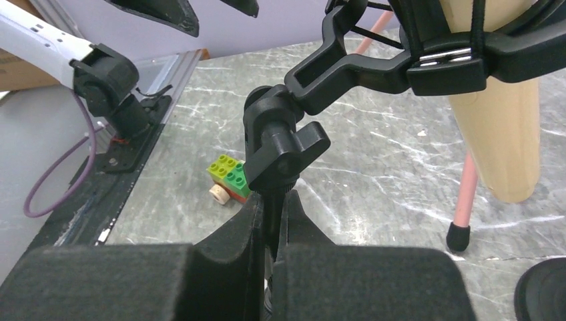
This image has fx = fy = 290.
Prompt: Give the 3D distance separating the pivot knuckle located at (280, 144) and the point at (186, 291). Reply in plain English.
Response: The actual distance between the pivot knuckle located at (280, 144) and the point at (186, 291) is close to 6.5 centimeters.

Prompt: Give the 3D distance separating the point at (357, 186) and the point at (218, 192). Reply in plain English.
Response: The actual distance between the point at (357, 186) and the point at (218, 192) is close to 17.7 centimeters.

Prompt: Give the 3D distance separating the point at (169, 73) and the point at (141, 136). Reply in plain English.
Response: The actual distance between the point at (169, 73) and the point at (141, 136) is close to 22.7 centimeters.

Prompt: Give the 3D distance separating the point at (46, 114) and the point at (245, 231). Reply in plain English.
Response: The actual distance between the point at (46, 114) and the point at (245, 231) is close to 80.9 centimeters.

